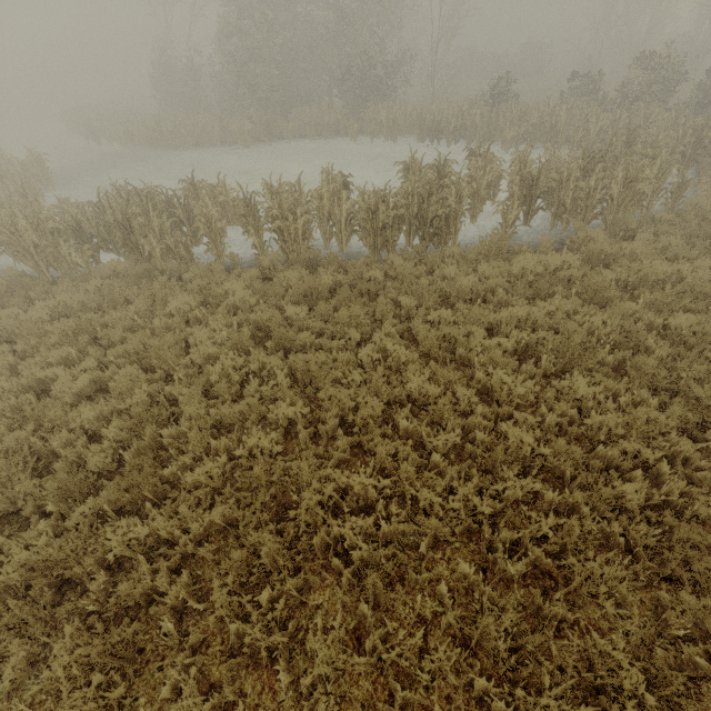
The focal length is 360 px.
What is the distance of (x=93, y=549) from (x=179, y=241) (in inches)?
326

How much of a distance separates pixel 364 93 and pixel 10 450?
27689mm

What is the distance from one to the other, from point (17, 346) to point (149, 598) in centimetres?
669

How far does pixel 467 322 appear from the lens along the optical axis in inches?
269

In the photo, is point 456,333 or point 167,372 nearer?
point 456,333

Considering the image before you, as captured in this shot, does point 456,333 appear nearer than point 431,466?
No

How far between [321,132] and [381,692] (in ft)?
87.2

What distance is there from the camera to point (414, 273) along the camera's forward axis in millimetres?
8188

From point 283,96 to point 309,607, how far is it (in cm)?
3113

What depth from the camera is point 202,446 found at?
540 centimetres

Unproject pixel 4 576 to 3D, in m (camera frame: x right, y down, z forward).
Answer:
(-3.91, 2.46, 3.97)

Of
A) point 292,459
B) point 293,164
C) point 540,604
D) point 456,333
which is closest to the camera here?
point 540,604

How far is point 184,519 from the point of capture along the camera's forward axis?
14.6 ft

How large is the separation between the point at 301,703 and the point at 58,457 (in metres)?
5.05

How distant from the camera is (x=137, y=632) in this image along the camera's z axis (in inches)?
150

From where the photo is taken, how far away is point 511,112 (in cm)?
1875

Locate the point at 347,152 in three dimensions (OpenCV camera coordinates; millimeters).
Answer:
(-488, -11879, 20828)

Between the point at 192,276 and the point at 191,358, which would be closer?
the point at 191,358

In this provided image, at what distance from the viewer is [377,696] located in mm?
3332

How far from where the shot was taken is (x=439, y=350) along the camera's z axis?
688cm

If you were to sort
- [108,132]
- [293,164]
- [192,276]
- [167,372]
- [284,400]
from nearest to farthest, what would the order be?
[284,400] < [167,372] < [192,276] < [293,164] < [108,132]

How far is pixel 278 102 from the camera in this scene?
2442 centimetres

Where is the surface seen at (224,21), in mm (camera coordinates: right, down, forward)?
(-8204, -20982, 22344)
